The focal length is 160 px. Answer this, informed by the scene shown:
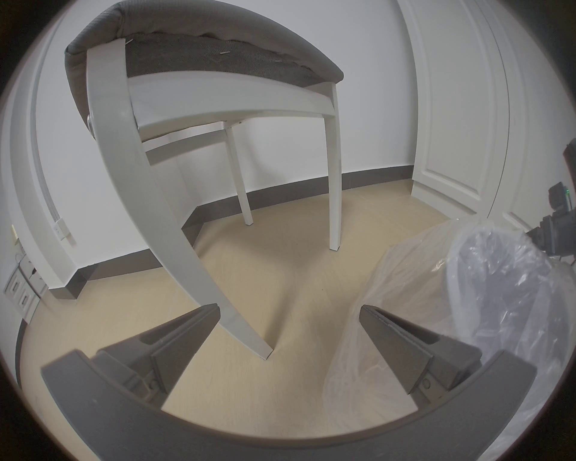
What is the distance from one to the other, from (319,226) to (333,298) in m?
0.293

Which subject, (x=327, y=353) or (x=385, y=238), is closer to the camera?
(x=327, y=353)

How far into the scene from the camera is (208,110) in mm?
84

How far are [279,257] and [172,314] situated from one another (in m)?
0.351

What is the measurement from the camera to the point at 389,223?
1.669ft

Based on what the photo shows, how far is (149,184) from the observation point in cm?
7.1

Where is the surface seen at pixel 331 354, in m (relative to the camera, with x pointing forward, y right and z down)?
(0.229, 0.080, 0.224)

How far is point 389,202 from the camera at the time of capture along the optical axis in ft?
2.070

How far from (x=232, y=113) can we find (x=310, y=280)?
1.196 ft

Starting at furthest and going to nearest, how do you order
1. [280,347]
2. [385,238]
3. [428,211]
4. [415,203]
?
[415,203] → [428,211] → [385,238] → [280,347]

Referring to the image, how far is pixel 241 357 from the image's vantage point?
9.59 inches

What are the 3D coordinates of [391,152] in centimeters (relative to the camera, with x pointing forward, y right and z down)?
(72.7, 59.5, -45.2)

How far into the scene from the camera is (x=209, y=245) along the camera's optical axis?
564mm

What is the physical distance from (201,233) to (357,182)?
0.840 m

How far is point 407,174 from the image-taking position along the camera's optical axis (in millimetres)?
822

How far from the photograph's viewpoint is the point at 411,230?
0.457 m

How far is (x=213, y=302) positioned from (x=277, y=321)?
0.723 feet

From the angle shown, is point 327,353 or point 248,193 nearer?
point 327,353

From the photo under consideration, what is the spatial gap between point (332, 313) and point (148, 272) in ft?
2.247

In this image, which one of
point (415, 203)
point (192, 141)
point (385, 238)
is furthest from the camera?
point (415, 203)

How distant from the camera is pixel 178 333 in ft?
0.172

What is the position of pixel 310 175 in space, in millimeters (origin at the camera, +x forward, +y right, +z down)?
(729, 110, -272)

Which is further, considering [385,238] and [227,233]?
[227,233]
